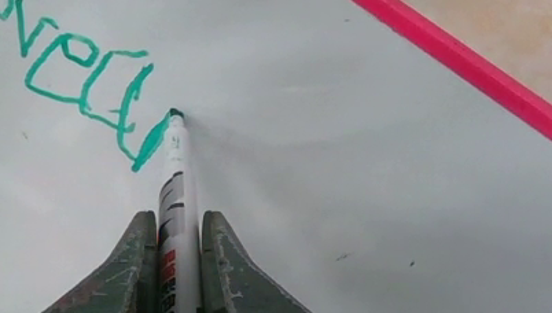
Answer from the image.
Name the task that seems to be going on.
Writing on a whiteboard

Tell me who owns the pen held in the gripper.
The photo can't show who owns the pen.

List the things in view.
Marker, gripper jaws, white board, green writing, pink-red strip

Give me the depth of pixel (140, 105).
7.8 inches.

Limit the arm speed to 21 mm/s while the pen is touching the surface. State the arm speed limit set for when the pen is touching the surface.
21 mm/s

Please report the distance between the lens and pixel (304, 242).
7.8 inches.

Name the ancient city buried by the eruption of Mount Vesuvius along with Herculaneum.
Pompeii

Give the 3D distance separating pixel (140, 105) and the white marker at pixel (172, 184).
2.3 inches.

What is the distance between the camera and the white marker at pixel (172, 184)?
5.9 inches.

